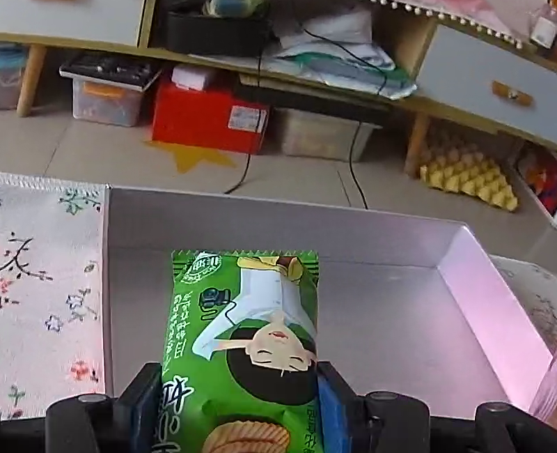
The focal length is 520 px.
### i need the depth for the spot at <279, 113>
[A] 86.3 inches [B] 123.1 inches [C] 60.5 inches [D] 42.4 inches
D

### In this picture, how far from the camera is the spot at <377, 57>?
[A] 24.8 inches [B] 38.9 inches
B

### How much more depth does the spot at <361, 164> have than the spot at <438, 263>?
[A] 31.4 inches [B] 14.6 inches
A

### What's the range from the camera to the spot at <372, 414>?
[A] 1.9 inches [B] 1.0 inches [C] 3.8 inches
C

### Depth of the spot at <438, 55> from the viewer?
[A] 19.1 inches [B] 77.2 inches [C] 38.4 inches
C

